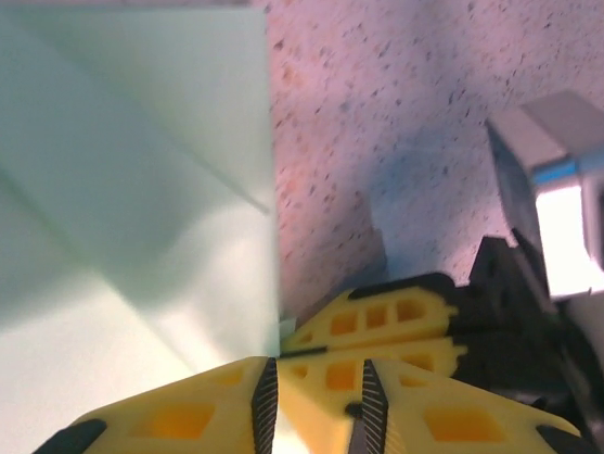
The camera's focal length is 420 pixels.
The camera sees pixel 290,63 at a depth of 12.3 cm.
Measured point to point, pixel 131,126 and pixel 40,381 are 6.6 cm apart.
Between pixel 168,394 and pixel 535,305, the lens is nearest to pixel 168,394.
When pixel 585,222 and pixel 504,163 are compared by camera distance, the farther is pixel 504,163.
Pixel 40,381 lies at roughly 10.5 cm from the camera.
